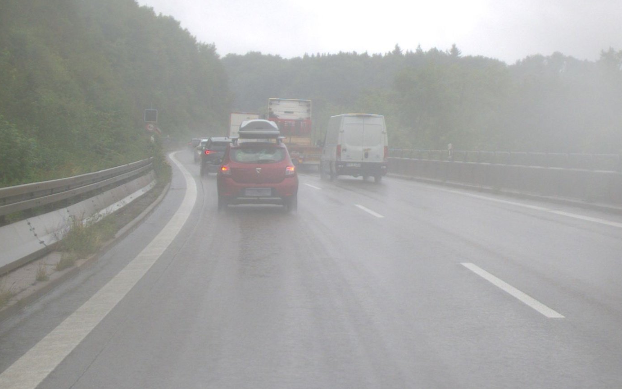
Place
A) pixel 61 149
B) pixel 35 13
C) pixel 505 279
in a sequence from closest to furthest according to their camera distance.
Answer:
1. pixel 505 279
2. pixel 61 149
3. pixel 35 13

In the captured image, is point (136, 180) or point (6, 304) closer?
point (6, 304)

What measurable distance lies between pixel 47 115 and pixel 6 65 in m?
2.13

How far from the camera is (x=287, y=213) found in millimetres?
31692

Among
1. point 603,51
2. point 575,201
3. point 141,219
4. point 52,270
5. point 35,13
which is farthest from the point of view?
point 35,13

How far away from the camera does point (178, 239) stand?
23.8 m

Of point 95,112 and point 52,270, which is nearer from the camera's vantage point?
point 52,270

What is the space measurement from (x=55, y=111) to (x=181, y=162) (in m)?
12.0

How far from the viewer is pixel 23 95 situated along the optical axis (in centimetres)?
4143

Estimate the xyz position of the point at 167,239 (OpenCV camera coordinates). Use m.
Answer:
(-2.20, 0.69, 23.80)

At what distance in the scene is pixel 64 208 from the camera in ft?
71.5

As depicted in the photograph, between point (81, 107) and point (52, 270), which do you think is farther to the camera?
point (81, 107)

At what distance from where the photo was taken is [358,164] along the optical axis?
56961 millimetres

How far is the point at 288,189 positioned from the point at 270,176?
556 millimetres

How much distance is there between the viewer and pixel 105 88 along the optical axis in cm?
6267

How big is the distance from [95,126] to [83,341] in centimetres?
3834

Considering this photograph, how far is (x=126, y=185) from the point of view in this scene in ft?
103

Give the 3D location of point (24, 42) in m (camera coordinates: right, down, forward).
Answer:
(-9.76, -5.16, 52.55)

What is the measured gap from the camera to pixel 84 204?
23.8m

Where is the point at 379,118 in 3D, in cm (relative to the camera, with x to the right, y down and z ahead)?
(255, -280, 5694)

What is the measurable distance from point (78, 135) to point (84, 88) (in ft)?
47.2

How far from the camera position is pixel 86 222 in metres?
20.2

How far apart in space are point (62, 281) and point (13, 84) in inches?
872
